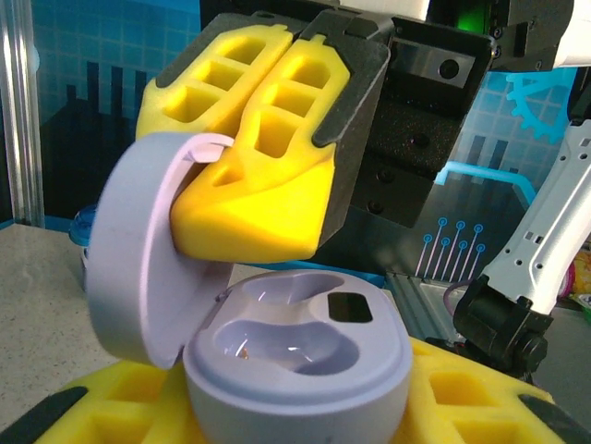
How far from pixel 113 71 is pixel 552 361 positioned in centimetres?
87.3

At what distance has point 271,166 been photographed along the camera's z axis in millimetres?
75

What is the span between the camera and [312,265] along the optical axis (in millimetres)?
727

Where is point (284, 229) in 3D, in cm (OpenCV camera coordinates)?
(-0.2, 0.2, 7.8)

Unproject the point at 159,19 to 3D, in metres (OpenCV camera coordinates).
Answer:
(-0.230, -0.341, 0.602)

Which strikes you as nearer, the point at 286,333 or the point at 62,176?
the point at 286,333

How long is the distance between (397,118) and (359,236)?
1.983ft

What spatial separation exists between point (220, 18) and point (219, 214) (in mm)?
69

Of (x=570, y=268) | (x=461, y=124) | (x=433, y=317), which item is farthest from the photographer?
(x=570, y=268)

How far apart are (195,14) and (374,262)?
0.558m

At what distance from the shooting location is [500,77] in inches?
24.11

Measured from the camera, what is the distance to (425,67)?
11.3cm

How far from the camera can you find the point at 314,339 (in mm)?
63

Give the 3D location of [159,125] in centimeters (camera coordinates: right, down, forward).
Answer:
(-3.2, -2.2, 8.3)

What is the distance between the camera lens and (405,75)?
0.117 meters

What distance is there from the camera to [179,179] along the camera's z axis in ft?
0.215

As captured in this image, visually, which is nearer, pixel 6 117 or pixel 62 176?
pixel 6 117

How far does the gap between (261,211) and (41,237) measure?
2.325 ft

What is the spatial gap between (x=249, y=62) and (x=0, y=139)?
750 millimetres

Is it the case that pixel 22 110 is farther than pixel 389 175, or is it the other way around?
pixel 22 110

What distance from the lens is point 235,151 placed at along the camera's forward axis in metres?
0.075

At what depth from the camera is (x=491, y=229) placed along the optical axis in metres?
0.700

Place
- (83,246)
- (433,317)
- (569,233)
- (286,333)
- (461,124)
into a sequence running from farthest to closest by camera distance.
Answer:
(433,317)
(83,246)
(569,233)
(461,124)
(286,333)
